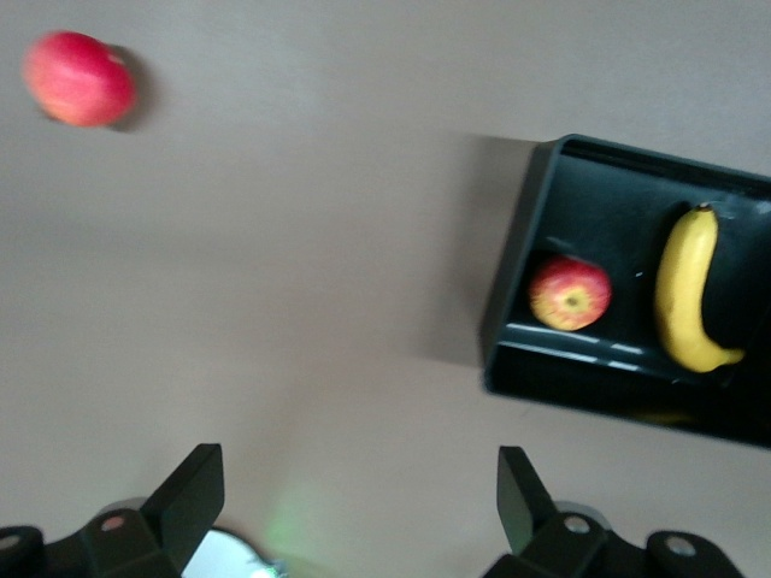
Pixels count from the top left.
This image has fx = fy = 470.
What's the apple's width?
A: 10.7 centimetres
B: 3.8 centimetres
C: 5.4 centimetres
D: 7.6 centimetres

D

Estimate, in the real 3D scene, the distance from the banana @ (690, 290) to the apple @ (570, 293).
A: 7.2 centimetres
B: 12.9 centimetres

B

